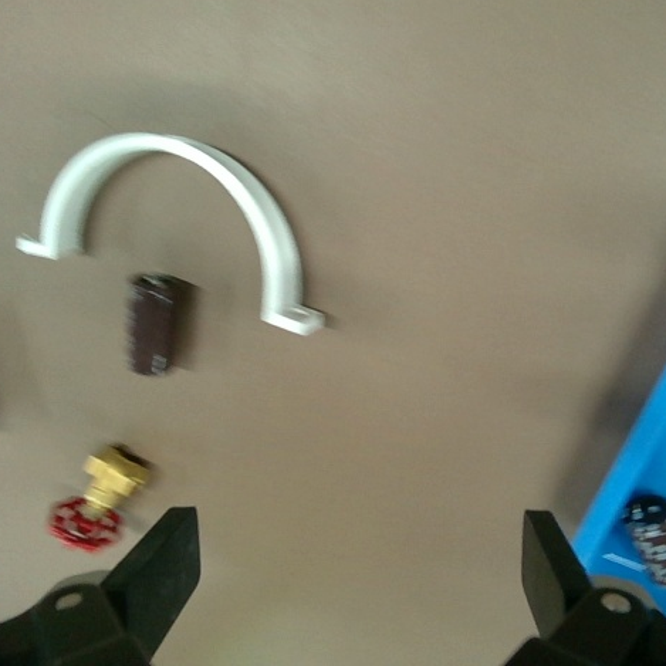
<question>Please state the horizontal and vertical adjustment that aligns the gripper's axis with the white half-round clamp at (85, 172). Report lengths in centimeters. A rough figure will do. Spell it out.</question>
<answer>left: eighteen centimetres, then up: fourteen centimetres</answer>
<question>How far to the left or right of where the gripper is pointing is the dark brown electrolytic capacitor at (155, 293) in centimeters? A rough figure will do. Spell it out.</question>
<answer>left: fourteen centimetres</answer>
<question>How far ahead along the tool axis is the dark brown electrolytic capacitor at (155, 293) from the TCP in centimeters? A rough figure will do. Spell it out.</question>
<answer>eighteen centimetres</answer>
